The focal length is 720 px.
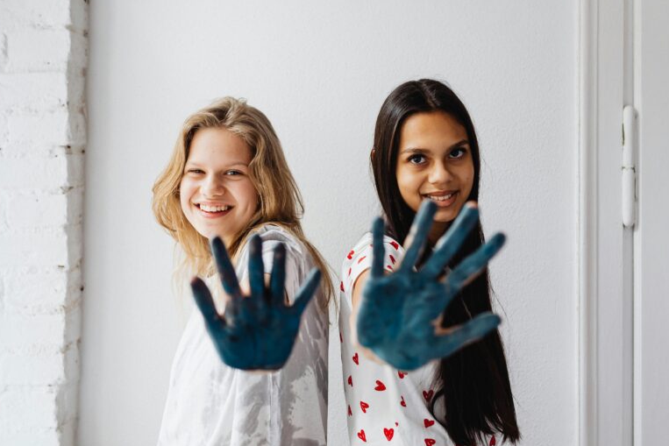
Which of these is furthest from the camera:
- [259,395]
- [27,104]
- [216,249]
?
[27,104]

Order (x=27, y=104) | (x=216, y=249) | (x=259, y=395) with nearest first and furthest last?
(x=216, y=249), (x=259, y=395), (x=27, y=104)

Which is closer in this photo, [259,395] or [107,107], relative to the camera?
[259,395]

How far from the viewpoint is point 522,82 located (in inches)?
66.1

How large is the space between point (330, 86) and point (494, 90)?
1.25ft

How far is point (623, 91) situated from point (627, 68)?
53 millimetres

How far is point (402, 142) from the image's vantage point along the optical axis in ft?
4.06

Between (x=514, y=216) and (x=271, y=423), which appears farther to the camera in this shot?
(x=514, y=216)

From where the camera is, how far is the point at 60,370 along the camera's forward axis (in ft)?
5.36

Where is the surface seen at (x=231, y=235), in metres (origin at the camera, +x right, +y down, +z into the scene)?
(-0.19, 0.02, 1.35)

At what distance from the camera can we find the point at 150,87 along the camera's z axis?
5.65ft

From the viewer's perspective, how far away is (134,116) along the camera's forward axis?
1.72m

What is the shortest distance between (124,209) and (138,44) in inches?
15.7

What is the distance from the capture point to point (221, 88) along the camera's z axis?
5.60 ft

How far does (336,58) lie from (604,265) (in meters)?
0.78

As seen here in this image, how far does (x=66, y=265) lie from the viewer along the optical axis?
5.36 ft

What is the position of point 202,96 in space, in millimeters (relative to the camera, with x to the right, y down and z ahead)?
(-315, -300, 1710)

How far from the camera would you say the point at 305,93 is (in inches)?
66.6

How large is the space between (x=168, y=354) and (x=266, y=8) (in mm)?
858

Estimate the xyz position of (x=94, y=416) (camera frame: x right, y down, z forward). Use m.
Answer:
(-0.58, 0.47, 1.72)

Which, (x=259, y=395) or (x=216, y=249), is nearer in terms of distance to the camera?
(x=216, y=249)

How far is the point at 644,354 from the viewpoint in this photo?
64.6 inches

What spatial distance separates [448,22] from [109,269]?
3.26ft
